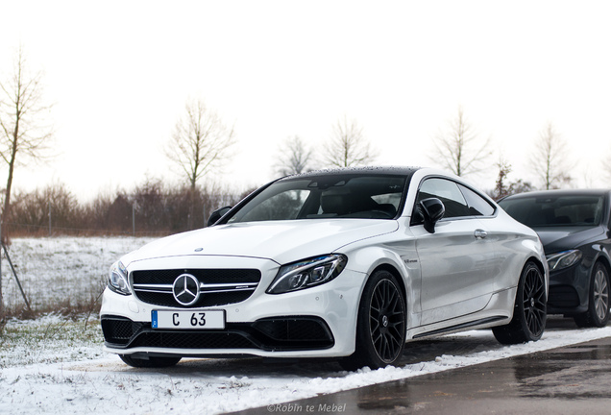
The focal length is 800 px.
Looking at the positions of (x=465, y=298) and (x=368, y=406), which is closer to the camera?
(x=368, y=406)

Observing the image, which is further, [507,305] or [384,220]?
[507,305]

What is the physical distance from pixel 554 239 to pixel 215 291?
5614 mm

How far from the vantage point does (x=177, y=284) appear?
542 centimetres

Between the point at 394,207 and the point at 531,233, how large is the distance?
2388 mm

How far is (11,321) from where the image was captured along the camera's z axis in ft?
48.0

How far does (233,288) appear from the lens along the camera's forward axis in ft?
17.4

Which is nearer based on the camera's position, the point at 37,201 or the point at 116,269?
the point at 116,269

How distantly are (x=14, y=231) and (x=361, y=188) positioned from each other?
30952 mm

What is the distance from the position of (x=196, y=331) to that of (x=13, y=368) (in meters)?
1.71

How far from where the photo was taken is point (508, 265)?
741 cm

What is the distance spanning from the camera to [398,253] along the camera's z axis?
19.3 feet

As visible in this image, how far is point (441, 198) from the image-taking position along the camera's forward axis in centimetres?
707

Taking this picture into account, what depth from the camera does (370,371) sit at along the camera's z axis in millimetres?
5371

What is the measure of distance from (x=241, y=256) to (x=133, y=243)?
99.2ft

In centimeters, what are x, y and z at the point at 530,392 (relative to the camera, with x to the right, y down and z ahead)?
(129, 106, 459)

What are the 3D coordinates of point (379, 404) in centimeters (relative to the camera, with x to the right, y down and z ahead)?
(40, 106, 431)

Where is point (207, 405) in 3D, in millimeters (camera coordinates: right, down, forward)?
(-525, 1068, 4316)

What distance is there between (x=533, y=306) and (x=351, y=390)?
3644 mm

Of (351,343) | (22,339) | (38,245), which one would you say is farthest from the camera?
(38,245)

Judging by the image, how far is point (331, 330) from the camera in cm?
518

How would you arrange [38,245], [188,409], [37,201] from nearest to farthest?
1. [188,409]
2. [38,245]
3. [37,201]

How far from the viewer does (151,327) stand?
5.55 m
